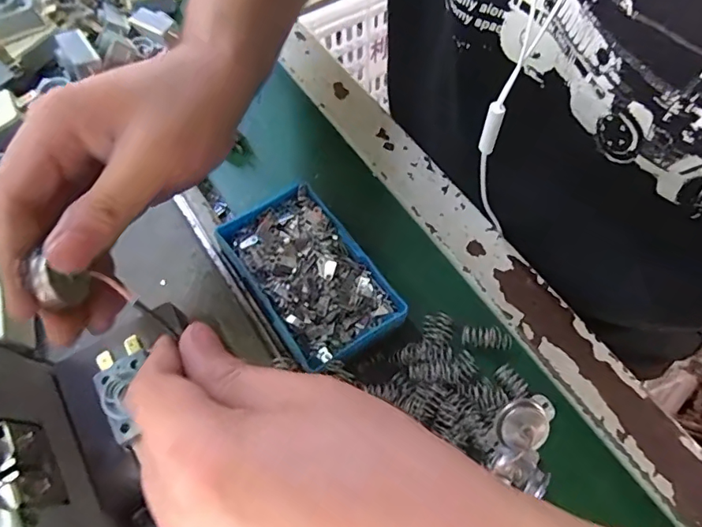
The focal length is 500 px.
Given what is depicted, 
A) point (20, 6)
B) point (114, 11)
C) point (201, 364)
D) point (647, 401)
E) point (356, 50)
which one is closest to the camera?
point (201, 364)

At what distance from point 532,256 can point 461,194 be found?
0.065 meters

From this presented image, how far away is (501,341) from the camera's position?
303 millimetres

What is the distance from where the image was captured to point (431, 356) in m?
0.298

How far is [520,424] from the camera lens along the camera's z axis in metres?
0.248

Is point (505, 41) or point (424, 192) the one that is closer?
point (505, 41)

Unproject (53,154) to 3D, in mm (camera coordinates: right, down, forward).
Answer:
(-114, -42, 189)

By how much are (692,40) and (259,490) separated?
205 mm

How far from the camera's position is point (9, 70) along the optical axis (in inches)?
13.26

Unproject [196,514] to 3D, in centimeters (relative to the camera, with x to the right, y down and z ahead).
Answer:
(-3.9, 6.3, 12.6)

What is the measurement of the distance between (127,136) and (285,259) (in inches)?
5.60

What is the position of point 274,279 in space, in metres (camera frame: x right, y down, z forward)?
(-0.048, 0.010, 0.315)

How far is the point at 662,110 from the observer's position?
0.200m

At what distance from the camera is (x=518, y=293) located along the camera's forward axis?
31.7cm

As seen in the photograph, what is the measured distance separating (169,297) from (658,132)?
0.260 meters

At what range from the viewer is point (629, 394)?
0.948 feet

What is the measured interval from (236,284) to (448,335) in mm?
134

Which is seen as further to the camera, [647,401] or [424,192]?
[424,192]

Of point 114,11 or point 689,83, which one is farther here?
point 114,11

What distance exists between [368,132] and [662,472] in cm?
28.2

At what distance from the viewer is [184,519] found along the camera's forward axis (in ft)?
0.418

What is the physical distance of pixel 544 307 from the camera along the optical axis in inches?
12.30

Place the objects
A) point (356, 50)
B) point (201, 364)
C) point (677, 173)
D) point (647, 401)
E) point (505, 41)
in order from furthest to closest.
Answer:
point (356, 50)
point (647, 401)
point (505, 41)
point (677, 173)
point (201, 364)
